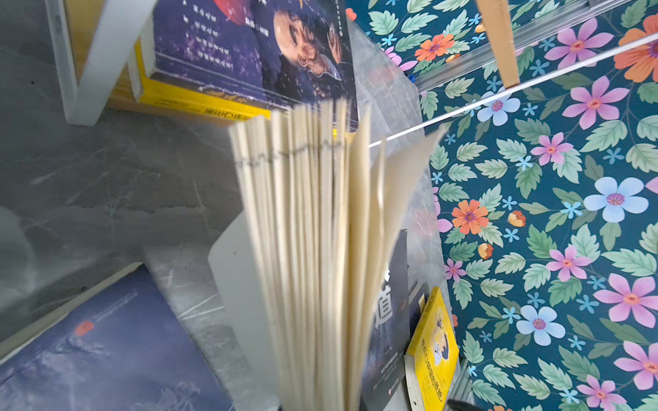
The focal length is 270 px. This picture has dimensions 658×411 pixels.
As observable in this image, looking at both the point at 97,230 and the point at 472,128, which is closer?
the point at 97,230

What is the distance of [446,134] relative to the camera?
2.492 feet

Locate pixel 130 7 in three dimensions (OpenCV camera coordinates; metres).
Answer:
(-0.064, -0.060, 0.087)

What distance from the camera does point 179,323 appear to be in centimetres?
17.0

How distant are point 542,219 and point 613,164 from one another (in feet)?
0.510

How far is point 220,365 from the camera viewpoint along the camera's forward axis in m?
0.199

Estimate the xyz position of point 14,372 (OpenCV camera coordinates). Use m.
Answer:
(-0.141, 0.070, 0.113)

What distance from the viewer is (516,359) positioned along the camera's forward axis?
2.151 feet

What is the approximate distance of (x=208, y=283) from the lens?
202mm

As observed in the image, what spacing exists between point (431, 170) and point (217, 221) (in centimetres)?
69.5

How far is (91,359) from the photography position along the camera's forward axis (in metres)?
0.133

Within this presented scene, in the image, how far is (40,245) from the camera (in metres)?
0.137

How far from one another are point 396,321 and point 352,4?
0.512m

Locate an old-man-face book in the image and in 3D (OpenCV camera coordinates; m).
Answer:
(256, 39), at (-0.053, -0.113, 0.198)

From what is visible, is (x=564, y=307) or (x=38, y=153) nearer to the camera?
(x=38, y=153)

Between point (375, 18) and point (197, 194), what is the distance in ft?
1.650

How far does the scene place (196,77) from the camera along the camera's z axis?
158 millimetres

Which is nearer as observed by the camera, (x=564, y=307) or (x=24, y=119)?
(x=24, y=119)
